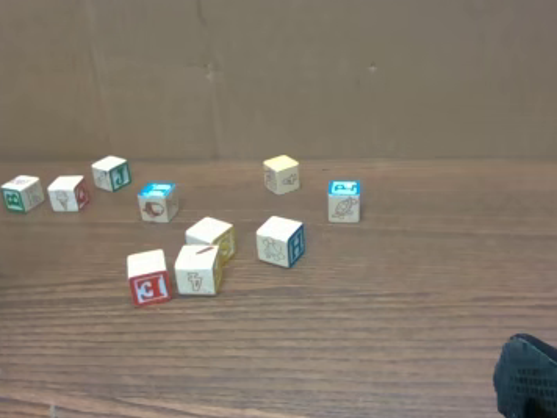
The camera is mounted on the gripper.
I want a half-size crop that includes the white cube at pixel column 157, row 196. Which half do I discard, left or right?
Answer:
right
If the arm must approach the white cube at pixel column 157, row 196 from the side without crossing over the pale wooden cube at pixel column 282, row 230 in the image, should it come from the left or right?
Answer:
left
